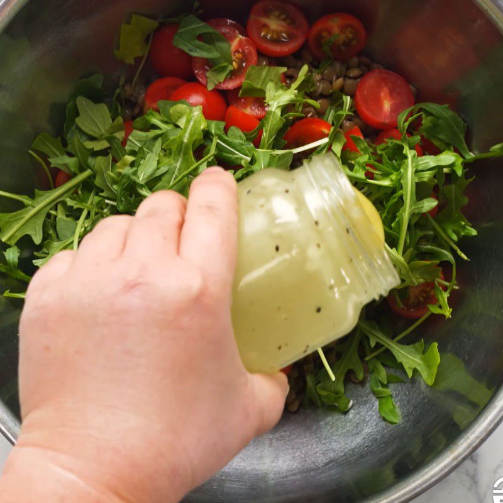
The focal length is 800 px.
Euclidean distance the jar neck threads @ (350, 225) to the cherry tomato half @ (238, 59) (centimeters): 17.7
the glass jar @ (304, 261) camera range (centimeters): 31.9
depth at the cherry tomato half @ (238, 59) (centimeters): 46.2
camera depth of the arugula leaf @ (407, 353) (centimeters): 44.0
the arugula stem @ (405, 203) observed depth (centimeters): 41.4
point-to-point distance the arugula stem @ (405, 203)–the glass jar @ (304, 261) (centimeters): 11.6
depth reading for the jar neck threads @ (350, 225) (centimeters): 32.4
distance camera to the surface at (61, 275) (centimeters): 30.7
